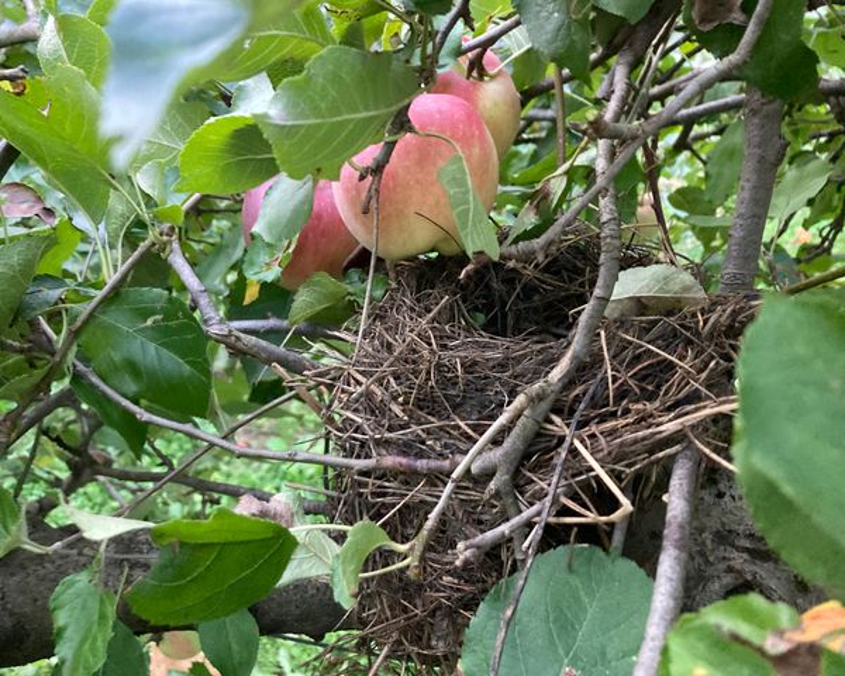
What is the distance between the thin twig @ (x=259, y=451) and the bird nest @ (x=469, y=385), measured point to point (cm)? 8.9 cm
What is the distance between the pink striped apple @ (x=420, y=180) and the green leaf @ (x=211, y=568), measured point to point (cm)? 18.0 cm
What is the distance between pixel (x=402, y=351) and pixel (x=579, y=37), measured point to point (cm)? 14.7 cm
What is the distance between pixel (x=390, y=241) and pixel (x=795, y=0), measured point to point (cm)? 18.8 cm
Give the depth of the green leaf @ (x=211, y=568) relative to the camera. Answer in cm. 50.6 cm
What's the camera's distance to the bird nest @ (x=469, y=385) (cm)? 56.2 cm
